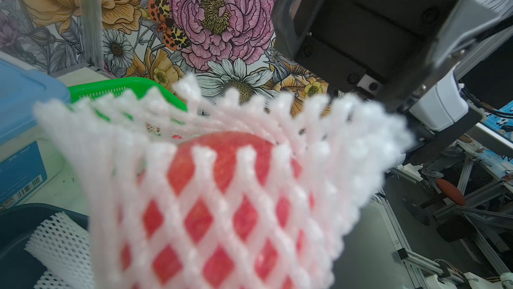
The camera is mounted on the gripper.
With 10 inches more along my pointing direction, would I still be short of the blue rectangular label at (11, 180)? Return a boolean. false
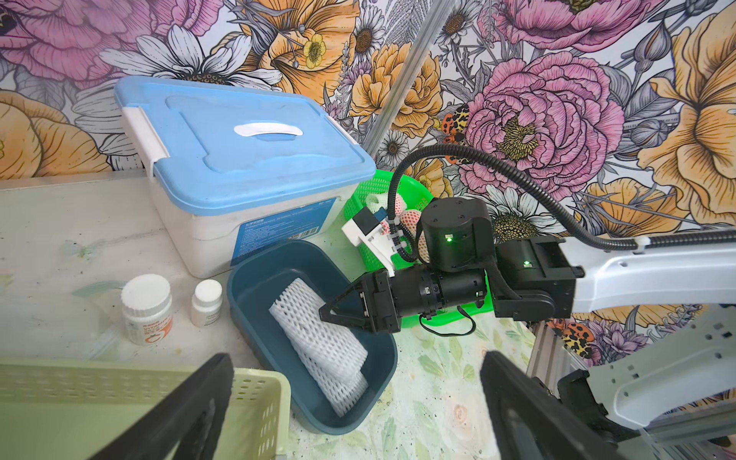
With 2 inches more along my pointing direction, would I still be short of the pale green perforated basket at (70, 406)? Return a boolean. true
